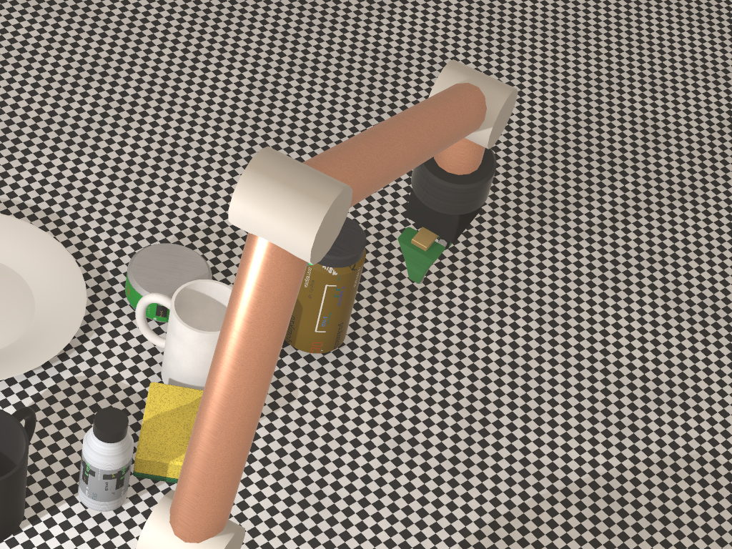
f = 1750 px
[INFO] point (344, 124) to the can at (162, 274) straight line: 0.36 m
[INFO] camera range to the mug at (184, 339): 1.63 m
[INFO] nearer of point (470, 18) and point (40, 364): Point (40, 364)
